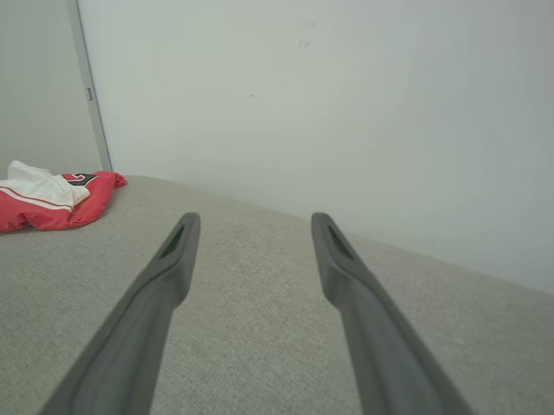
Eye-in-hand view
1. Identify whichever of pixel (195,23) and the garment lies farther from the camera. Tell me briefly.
Pixel (195,23).
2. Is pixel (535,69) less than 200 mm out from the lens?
no
